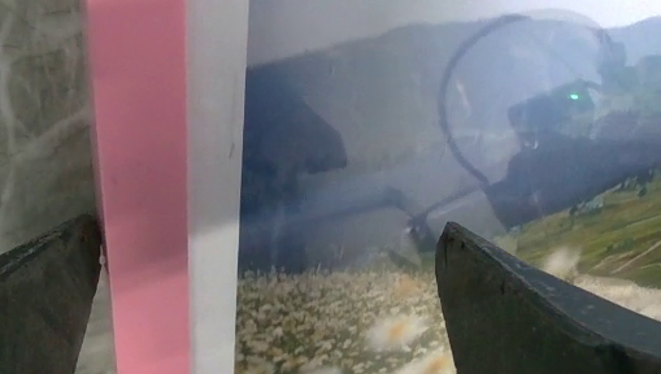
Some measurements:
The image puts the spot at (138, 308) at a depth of 14.6 cm.
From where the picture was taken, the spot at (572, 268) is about 26.6 cm away.
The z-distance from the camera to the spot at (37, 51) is 12.2 cm.
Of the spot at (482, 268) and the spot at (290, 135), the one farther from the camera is the spot at (290, 135).
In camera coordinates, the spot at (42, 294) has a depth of 10.9 cm.
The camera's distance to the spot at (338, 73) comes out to 15.5 cm.
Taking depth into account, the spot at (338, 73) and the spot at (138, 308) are 8.3 cm apart.
